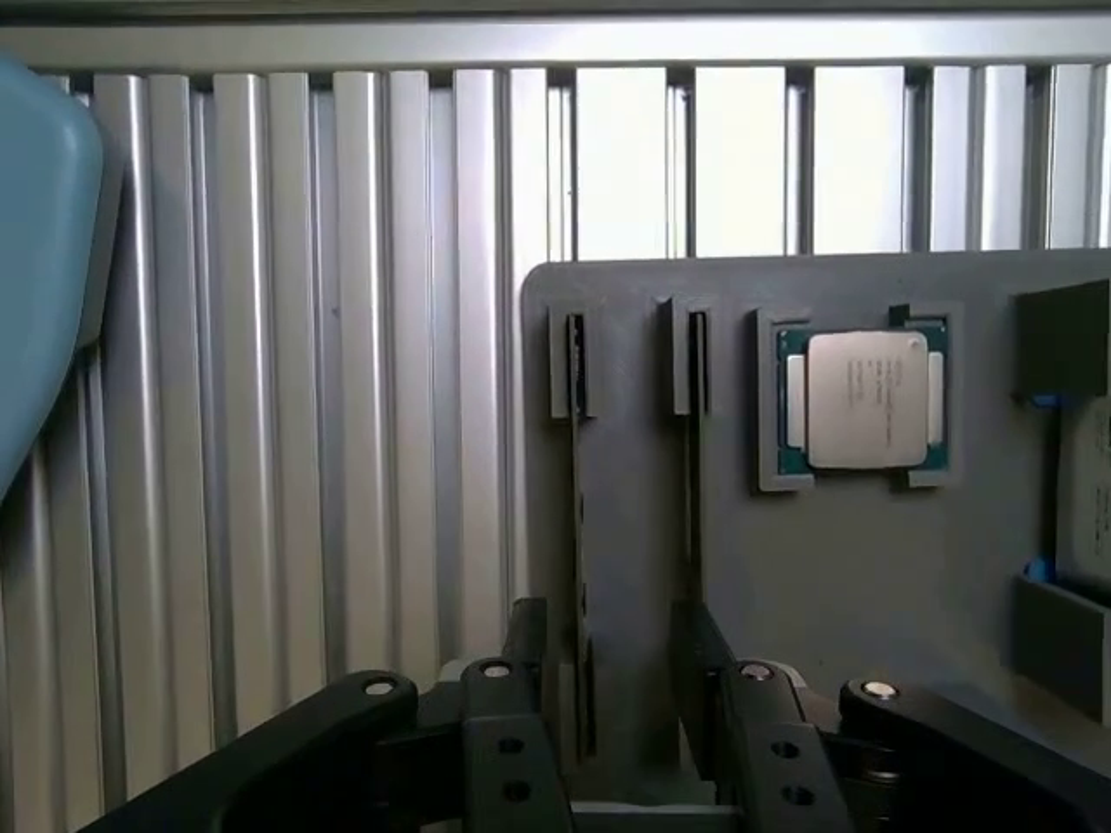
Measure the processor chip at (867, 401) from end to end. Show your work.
Physical span ~ 4.2 cm
Edges: (867, 332), (867, 467)
Apparent span = 467 - 332 = 135 px
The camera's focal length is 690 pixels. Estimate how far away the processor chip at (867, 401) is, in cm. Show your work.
Distance from the camera = focal length * physical span / apparent span = 690 * 4.2 / 135 = 21.5 cm
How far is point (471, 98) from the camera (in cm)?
23.0
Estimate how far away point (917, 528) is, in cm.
22.6
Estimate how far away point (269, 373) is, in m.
0.23
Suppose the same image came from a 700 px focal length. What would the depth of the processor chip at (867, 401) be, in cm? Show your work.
Distance from the camera = focal length * physical span / apparent span = 700 * 4.2 / 135 = 21.8 cm
